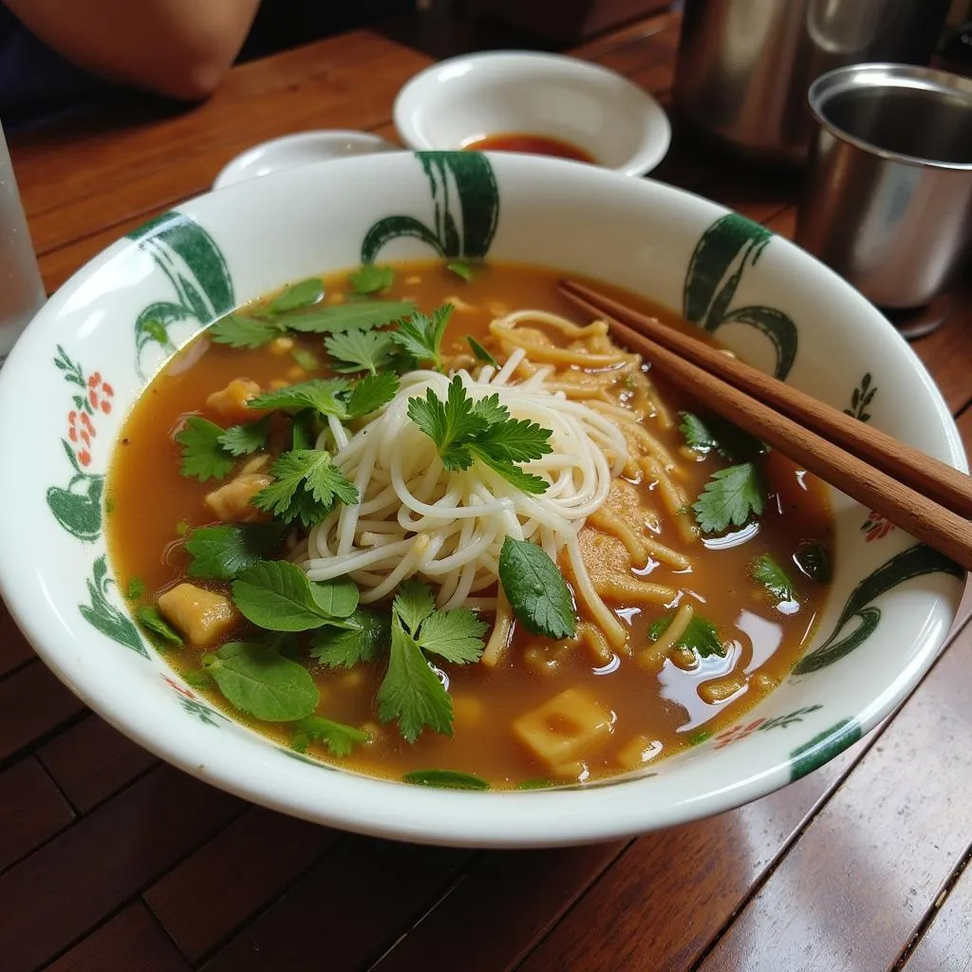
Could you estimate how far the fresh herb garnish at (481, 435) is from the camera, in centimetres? Estimated at 30.4 cm.
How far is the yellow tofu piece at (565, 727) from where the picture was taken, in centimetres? It's roughly 28.3 cm from the lens.
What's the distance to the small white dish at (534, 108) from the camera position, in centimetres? 50.1 cm.
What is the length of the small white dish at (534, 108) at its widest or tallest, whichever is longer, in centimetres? I make the small white dish at (534, 108) about 9.7 cm.
